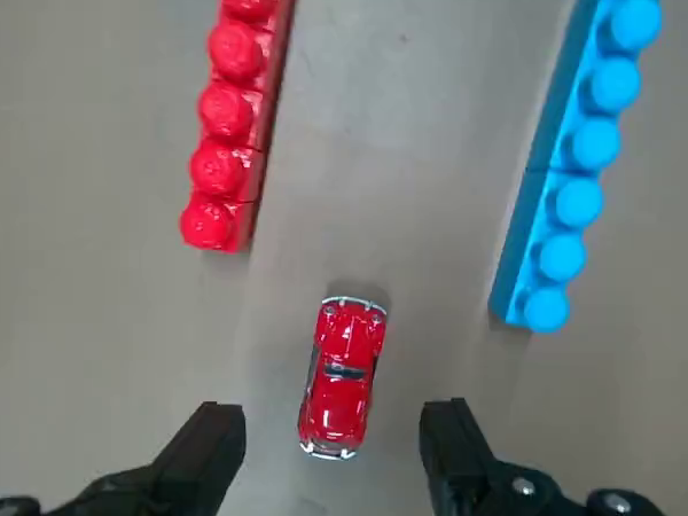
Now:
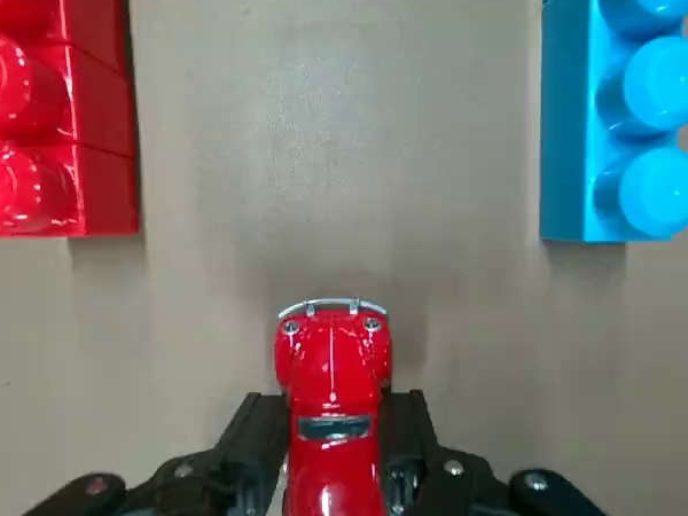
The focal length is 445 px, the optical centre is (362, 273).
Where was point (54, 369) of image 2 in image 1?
[174, 316]
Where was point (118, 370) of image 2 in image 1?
[213, 326]
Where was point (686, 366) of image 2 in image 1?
[552, 401]
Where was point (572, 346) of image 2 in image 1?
[489, 374]
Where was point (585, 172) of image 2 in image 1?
[514, 286]
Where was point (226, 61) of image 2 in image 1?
[326, 158]
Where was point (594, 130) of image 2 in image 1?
[524, 265]
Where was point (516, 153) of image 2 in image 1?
[485, 254]
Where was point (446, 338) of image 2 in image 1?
[416, 352]
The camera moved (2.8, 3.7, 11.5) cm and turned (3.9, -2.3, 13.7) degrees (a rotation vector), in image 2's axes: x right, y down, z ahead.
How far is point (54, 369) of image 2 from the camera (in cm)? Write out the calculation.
In image 1: (174, 316)
Lens distortion: small
Without the rotation = (174, 316) rotated by (-3.9, 2.3, -13.7) degrees = (211, 387)
Parallax in x = 211 − 54 = 157 px
Pixels from centre = 211 − 362 = -151 px
Depth = (focal length × move right − pixels from centre × move ahead) / parallax = (445 × 2.8 − (-151) × 11.5) / 157 = (1246 − (-1736.5)) / 157 = 2982.5 / 157 = 19.0 cm
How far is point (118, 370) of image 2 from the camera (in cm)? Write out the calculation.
In image 1: (213, 326)
Lens distortion: small
Without the rotation = (213, 326) rotated by (-3.9, 2.3, -13.7) degrees = (251, 388)
Parallax in x = 251 − 118 = 133 px
Pixels from centre = 251 − 362 = -111 px
Depth = (focal length × move right − pixels from centre × move ahead) / parallax = (445 × 2.8 − (-111) × 11.5) / 133 = (1246 − (-1276.5)) / 133 = 2522.5 / 133 = 19.0 cm
